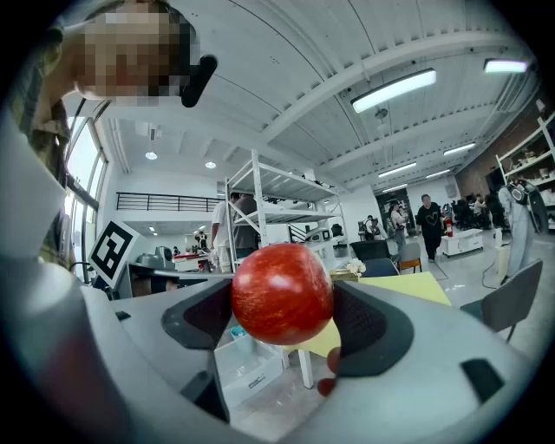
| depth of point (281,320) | 6.2 cm |
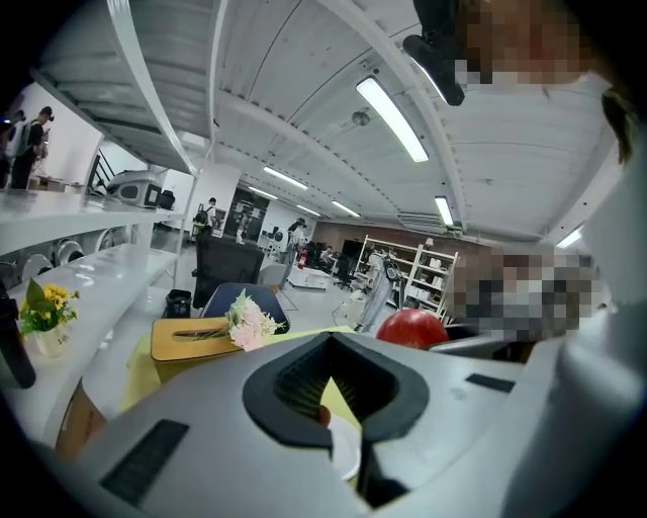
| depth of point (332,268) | 498.4 cm |
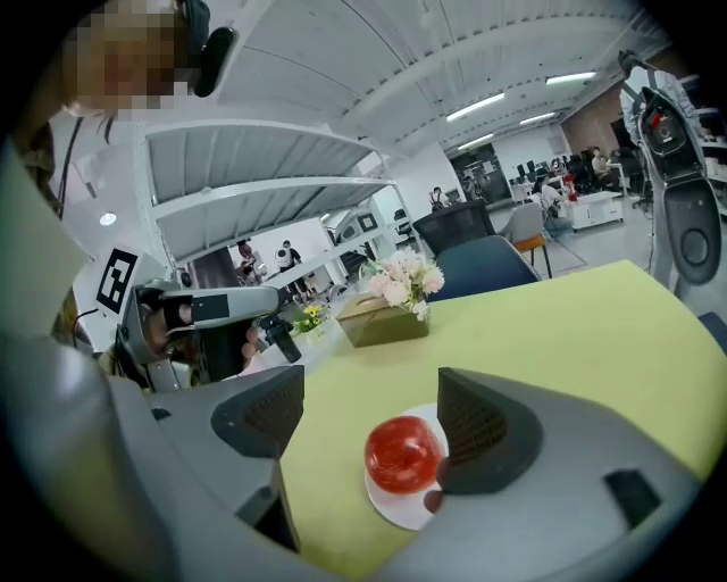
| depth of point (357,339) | 42.5 cm |
